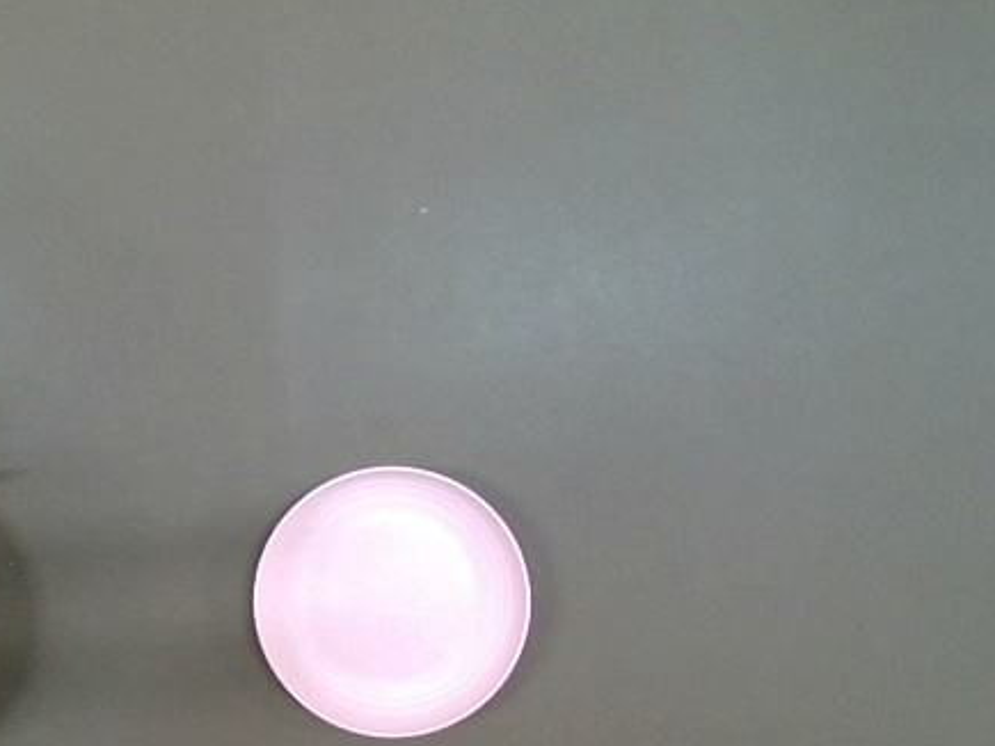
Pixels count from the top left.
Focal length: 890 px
Determine the physical width of the pink plate. In mm, please.
Answer: Approx. 199 millimeters.
Estimate how far from the lens the pink plate is. In mm, please.
Answer: Approx. 645 millimeters.
